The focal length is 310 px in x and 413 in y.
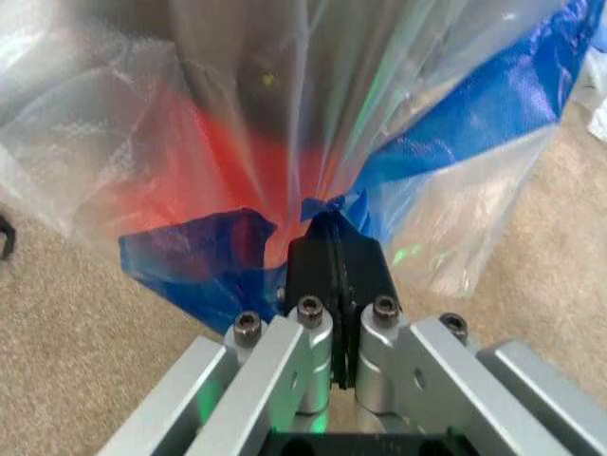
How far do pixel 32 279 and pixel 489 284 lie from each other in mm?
642

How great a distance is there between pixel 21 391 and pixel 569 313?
0.781 m

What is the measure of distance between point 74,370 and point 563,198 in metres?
0.859

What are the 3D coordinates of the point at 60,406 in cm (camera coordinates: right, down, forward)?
(-25.7, 14.0, 32.4)

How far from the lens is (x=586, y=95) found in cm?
76.6

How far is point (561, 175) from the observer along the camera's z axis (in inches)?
25.87

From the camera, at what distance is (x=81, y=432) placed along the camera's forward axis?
1.046 feet

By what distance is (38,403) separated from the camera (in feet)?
1.050

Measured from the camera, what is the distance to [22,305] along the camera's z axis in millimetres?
350

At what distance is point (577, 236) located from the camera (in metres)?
0.601

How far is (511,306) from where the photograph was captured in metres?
0.502

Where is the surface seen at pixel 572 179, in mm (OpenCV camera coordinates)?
(580, -82, 661)

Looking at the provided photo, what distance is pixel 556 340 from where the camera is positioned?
0.502 metres

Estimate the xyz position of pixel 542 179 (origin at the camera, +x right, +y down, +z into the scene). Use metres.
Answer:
(0.495, -0.079, 0.635)

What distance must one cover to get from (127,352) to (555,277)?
68.6 cm

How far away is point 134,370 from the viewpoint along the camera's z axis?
0.350 metres

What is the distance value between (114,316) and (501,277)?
0.579 meters

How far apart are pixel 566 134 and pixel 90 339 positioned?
96.4 cm
